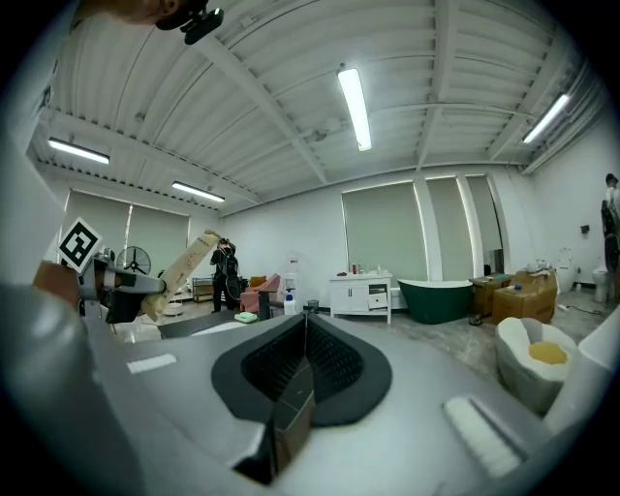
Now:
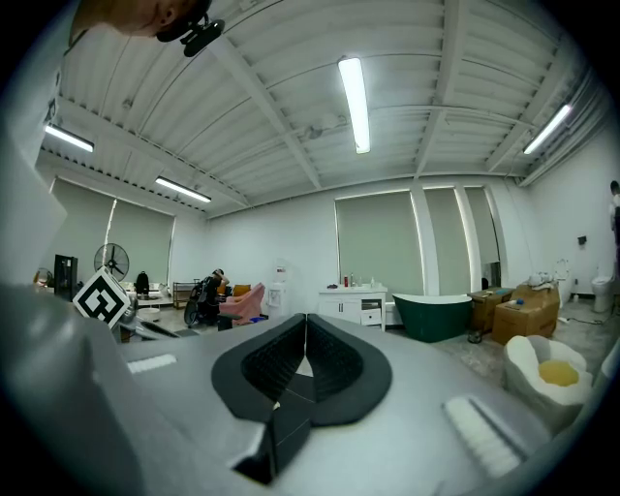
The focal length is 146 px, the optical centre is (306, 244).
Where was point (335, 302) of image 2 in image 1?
[345, 288]
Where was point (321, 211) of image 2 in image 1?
[328, 204]
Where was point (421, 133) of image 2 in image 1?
[420, 127]
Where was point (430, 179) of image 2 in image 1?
[432, 170]
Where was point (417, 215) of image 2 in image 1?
[419, 205]
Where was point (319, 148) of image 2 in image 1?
[324, 147]
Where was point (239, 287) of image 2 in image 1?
[255, 278]
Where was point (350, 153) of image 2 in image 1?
[353, 150]
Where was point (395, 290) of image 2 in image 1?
[400, 275]
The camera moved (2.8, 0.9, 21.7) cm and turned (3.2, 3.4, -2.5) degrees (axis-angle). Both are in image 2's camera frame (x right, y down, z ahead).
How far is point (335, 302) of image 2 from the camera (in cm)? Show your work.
Same point in image 1: (345, 288)
Lens distortion: small
Corrected for the turn = (345, 288) rotated by (-3.2, -3.4, 2.5) degrees = (334, 298)
Parallax in y = 298 - 302 = -4 px, too small to triangulate
Depth ≈ 199.1 cm
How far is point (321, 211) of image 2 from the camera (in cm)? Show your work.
Same point in image 1: (328, 204)
Lens distortion: small
Corrected for the turn = (328, 204) rotated by (-3.2, -3.4, 2.5) degrees = (320, 214)
Parallax in y = 214 - 211 = 3 px, too small to triangulate
Depth ≈ 288.4 cm
